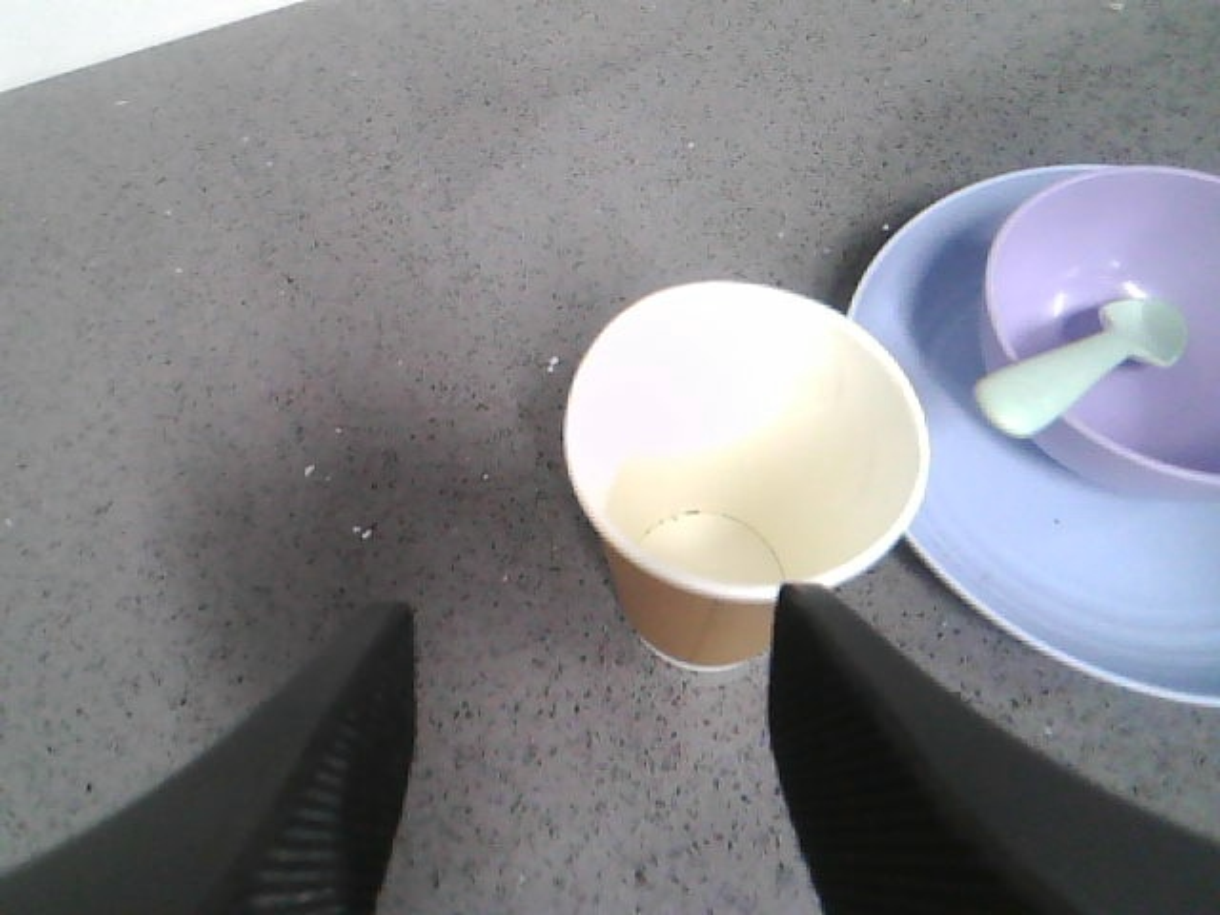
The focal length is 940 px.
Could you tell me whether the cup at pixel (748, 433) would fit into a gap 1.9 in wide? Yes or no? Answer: No.
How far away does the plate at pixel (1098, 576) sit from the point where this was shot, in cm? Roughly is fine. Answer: Somewhere near 32 cm.
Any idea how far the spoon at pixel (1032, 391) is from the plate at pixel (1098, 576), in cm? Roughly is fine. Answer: Estimated: 8 cm.
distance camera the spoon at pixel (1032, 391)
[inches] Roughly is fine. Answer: Close to 11 in.
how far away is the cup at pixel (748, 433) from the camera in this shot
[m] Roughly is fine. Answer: Close to 0.29 m.
